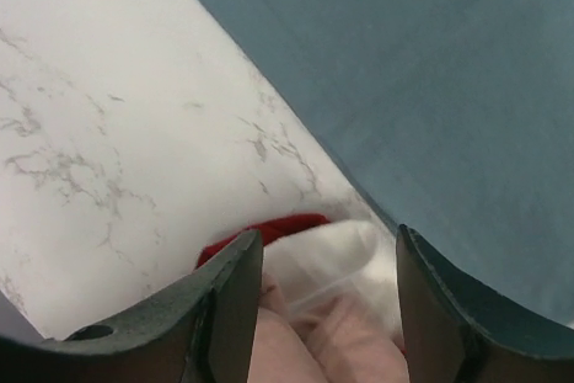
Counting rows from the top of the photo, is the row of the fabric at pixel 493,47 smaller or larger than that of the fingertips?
smaller
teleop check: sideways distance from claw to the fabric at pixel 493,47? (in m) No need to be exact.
right 0.07
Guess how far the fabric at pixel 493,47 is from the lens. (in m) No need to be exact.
0.21
